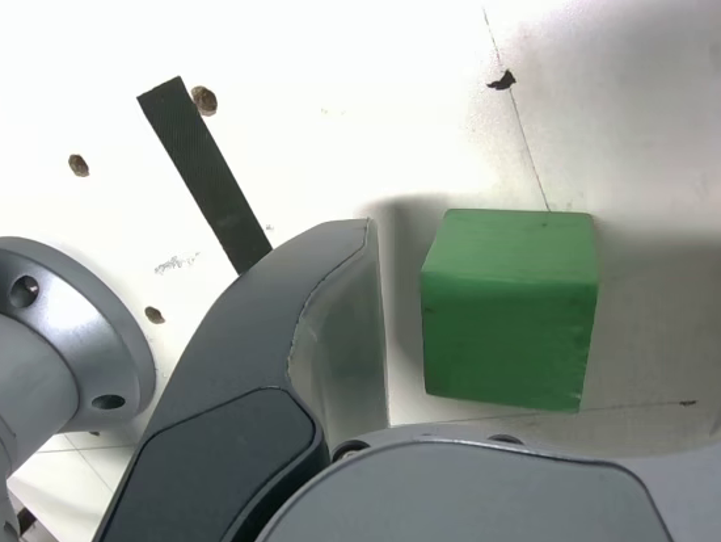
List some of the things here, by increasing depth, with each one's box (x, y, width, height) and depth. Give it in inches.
- green cube: [421, 210, 177, 201], 4.7 in
- black tape strip: [138, 77, 133, 197], 6.5 in

